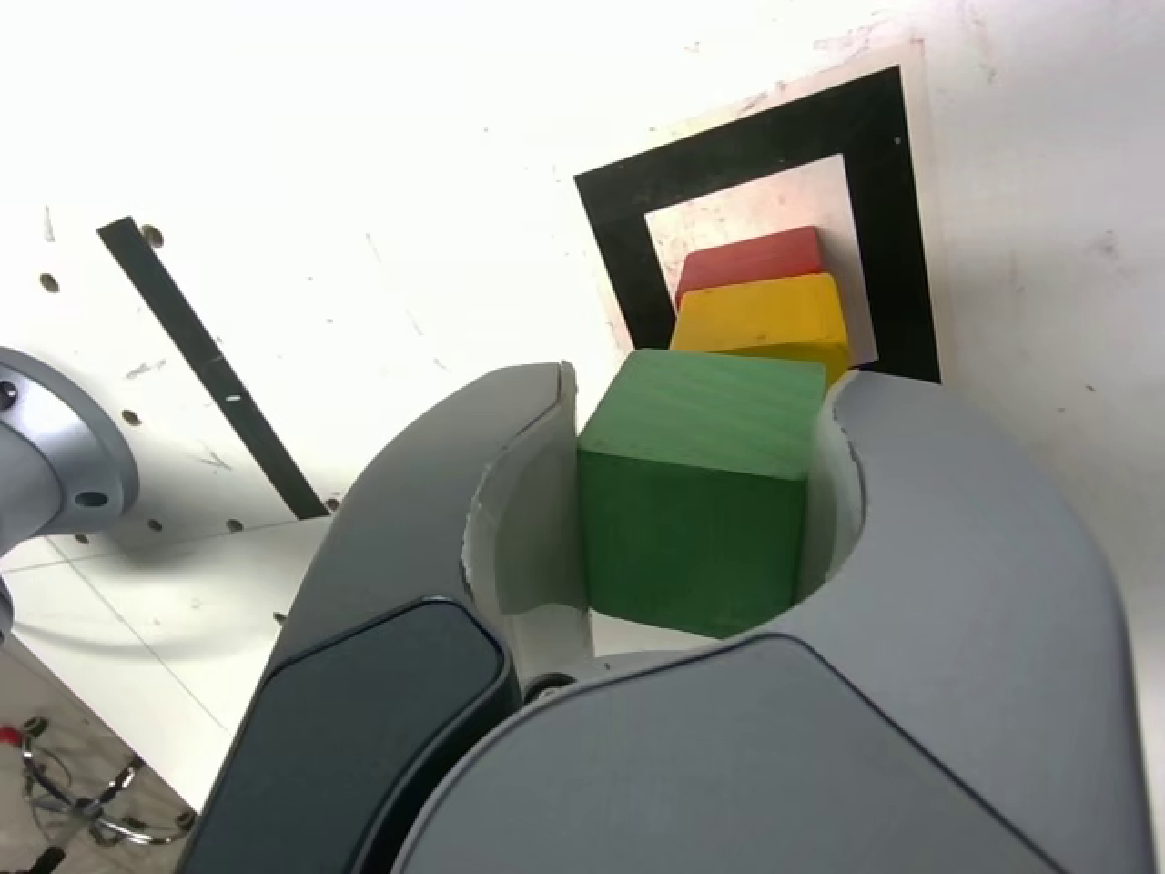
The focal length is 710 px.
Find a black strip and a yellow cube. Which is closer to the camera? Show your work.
Black strip: pixel (122, 237), depth ≈ 27.7 cm
Yellow cube: pixel (774, 317), depth ≈ 17.2 cm
Comparison: 17.2 < 27.7
Answer: yellow cube
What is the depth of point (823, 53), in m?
0.194
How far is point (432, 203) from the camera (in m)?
0.242
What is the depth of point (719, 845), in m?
0.048
